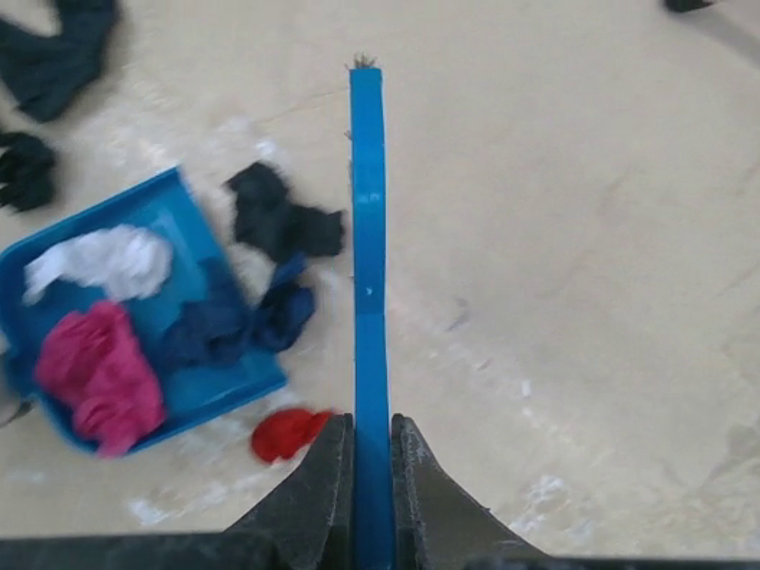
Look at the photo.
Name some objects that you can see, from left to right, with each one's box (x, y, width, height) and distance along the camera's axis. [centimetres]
1. white cloth: [24, 225, 149, 79], 32.2 cm
2. pink cloth: [35, 301, 131, 157], 30.3 cm
3. navy blue cloth: [157, 255, 158, 116], 32.4 cm
4. black cloth: [226, 163, 118, 100], 33.5 cm
5. red cloth: [250, 407, 84, 56], 33.7 cm

